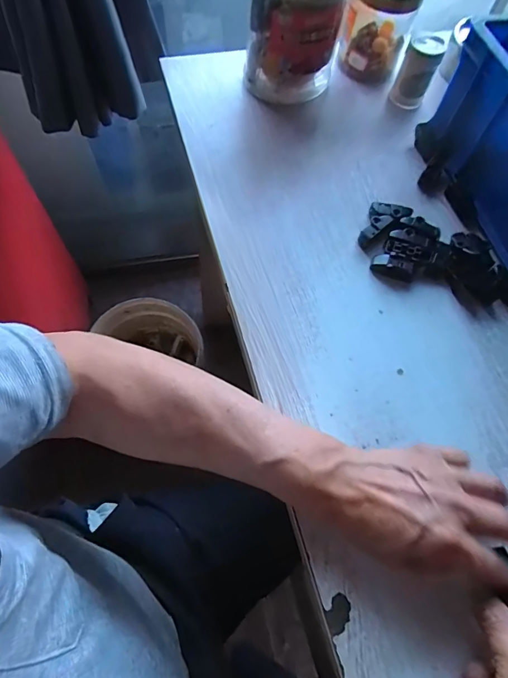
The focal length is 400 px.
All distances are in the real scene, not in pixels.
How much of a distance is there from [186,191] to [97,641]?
1.255 meters

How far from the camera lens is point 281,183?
48.7 cm

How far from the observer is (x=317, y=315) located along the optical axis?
410 millimetres

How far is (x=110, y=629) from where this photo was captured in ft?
0.983

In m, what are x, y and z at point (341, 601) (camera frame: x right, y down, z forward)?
(0.068, 0.202, 0.312)

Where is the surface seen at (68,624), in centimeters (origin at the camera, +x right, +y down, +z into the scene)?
(-12.3, 18.9, 26.8)

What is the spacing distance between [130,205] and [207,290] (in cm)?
39.0

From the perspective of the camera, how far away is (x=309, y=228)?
1.500 feet

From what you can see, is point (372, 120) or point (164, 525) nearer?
point (164, 525)

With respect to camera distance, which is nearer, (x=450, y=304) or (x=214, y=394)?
(x=214, y=394)

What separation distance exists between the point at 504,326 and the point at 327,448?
0.245m

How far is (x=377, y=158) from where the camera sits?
0.506 m

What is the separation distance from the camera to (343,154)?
1.651 ft

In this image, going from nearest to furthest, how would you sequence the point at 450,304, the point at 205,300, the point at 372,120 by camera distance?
1. the point at 450,304
2. the point at 372,120
3. the point at 205,300

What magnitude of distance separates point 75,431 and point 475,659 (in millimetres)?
338

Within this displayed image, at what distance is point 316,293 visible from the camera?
1.385ft

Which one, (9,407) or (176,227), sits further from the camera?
(176,227)

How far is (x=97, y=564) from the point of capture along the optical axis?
360mm

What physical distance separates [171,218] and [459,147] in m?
1.074

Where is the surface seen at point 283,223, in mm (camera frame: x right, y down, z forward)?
(34, -131, 461)

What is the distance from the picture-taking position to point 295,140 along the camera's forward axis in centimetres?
51.6

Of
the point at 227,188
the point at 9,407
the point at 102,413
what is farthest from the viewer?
the point at 227,188

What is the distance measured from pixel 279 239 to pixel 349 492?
274mm
